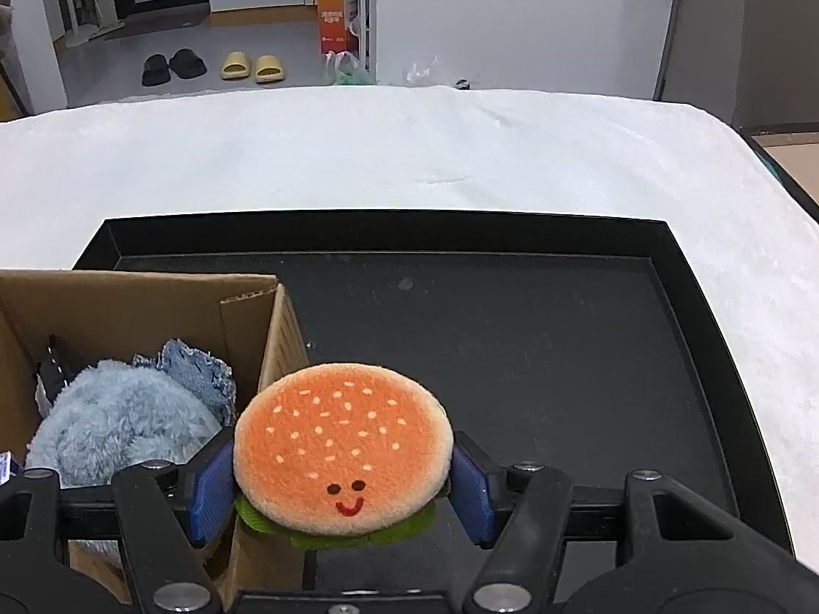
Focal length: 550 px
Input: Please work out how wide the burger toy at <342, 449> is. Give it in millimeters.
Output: Approximately 47 millimeters
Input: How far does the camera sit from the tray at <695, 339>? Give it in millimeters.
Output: Approximately 289 millimeters
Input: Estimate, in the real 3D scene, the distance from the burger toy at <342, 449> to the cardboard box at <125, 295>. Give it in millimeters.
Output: Approximately 149 millimeters
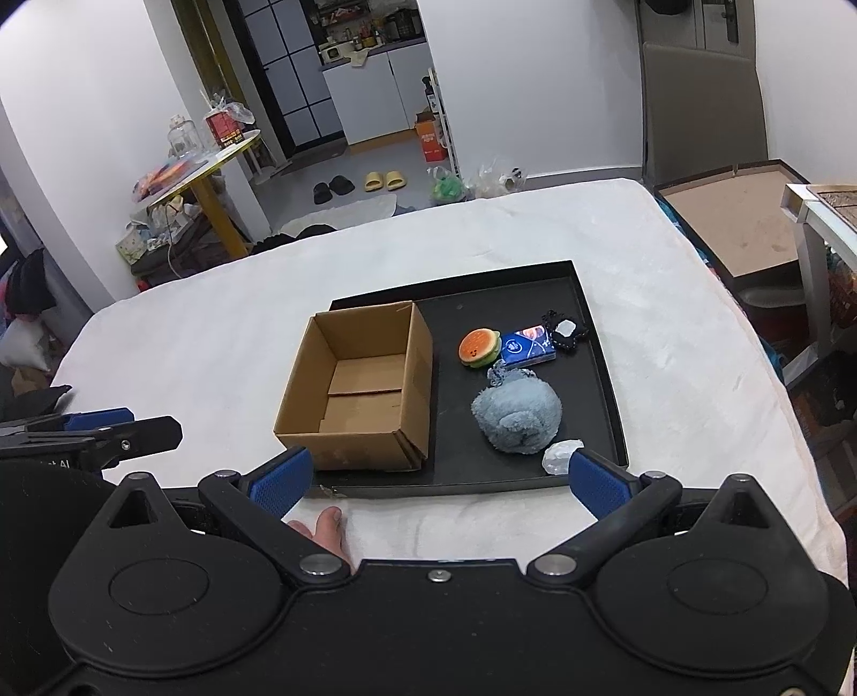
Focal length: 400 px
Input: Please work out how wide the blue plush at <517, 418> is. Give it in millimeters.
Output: Approximately 96 millimeters
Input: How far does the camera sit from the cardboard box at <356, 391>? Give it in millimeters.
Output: Approximately 541 millimeters
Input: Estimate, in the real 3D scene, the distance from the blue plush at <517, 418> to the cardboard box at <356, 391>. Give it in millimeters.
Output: Approximately 242 millimeters
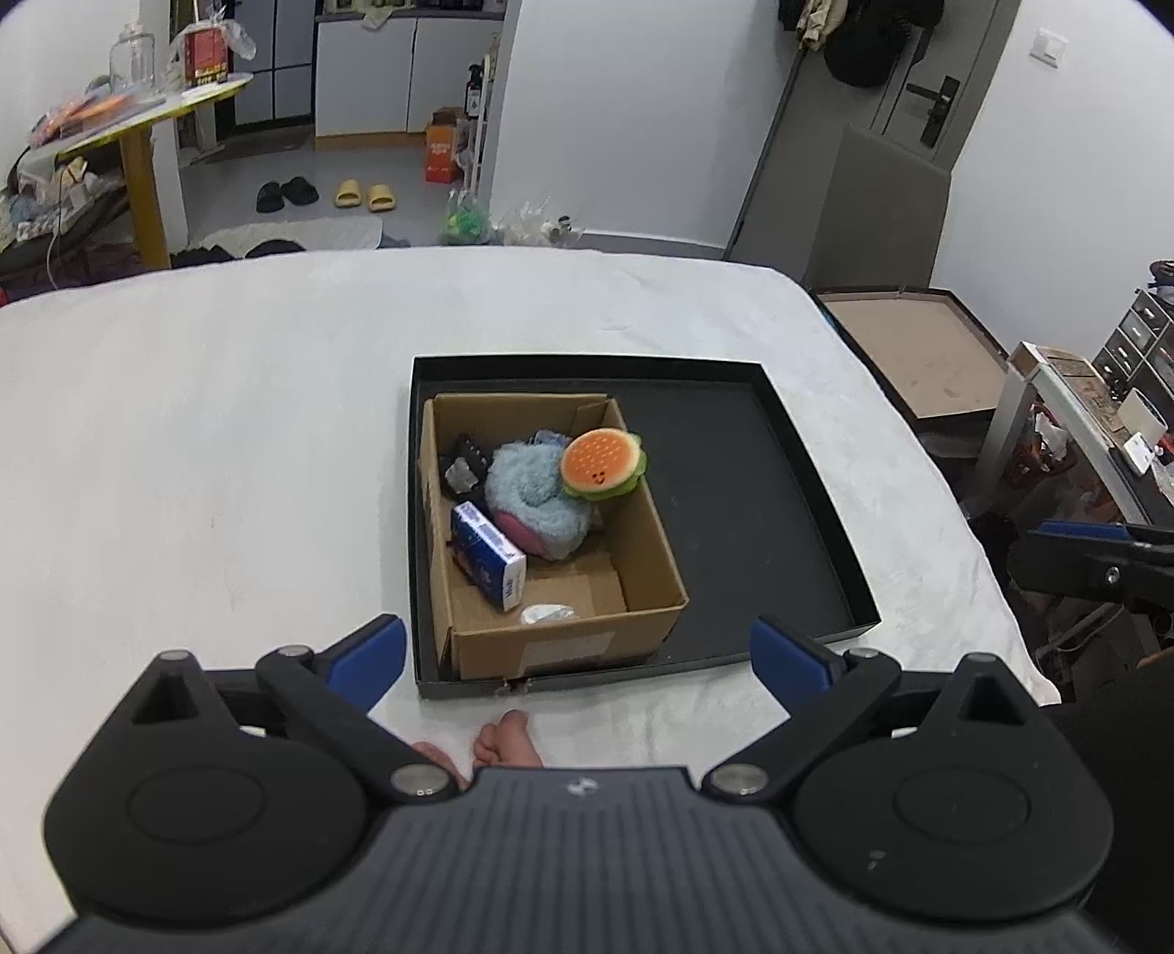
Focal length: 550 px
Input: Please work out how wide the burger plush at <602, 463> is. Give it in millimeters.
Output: Approximately 62 millimeters
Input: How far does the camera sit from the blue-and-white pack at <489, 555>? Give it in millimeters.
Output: Approximately 375 millimeters
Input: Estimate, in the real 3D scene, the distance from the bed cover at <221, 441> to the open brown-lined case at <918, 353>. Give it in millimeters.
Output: Approximately 1058 millimeters
